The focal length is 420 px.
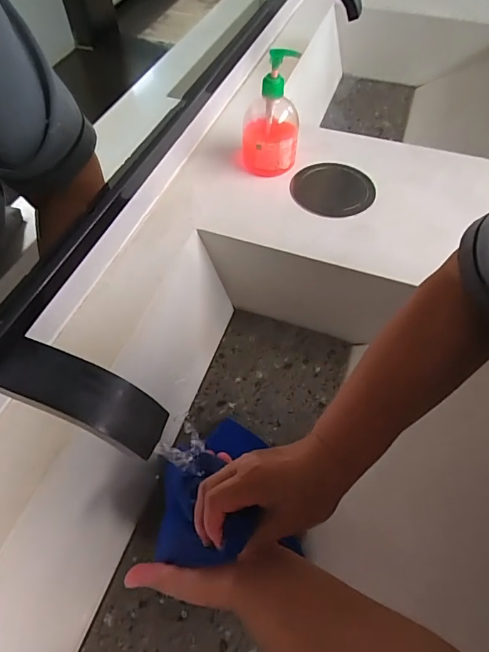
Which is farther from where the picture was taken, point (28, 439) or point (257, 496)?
point (28, 439)

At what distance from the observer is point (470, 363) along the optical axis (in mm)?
363

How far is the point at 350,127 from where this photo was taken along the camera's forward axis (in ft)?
3.347

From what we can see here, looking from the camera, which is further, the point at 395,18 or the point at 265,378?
the point at 395,18

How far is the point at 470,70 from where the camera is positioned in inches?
40.26

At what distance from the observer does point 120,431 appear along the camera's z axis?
29.6cm

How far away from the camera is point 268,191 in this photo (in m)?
0.644

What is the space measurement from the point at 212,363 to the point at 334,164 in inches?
14.63

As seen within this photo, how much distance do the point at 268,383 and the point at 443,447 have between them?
242mm

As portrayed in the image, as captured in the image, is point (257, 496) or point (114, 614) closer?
point (257, 496)

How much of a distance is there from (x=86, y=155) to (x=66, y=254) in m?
0.324

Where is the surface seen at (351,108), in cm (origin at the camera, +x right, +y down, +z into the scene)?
(27.6, -56.0, 105.8)

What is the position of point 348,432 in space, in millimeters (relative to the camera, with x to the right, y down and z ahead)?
(84, 84, 345)

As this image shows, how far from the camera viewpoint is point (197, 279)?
1.993 feet

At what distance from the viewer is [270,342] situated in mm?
677

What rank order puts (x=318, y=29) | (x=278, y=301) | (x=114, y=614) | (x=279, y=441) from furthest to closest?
(x=318, y=29) > (x=278, y=301) > (x=279, y=441) > (x=114, y=614)

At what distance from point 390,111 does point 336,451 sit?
0.990 m

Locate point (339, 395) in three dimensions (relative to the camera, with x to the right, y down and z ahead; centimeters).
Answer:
(7.8, 5.6, 35.3)

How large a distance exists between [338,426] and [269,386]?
11.44 inches

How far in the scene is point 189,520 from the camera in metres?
0.367

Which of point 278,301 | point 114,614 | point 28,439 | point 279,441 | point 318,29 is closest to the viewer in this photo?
point 28,439

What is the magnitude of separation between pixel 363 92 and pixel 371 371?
1043mm

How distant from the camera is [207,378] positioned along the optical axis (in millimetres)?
648
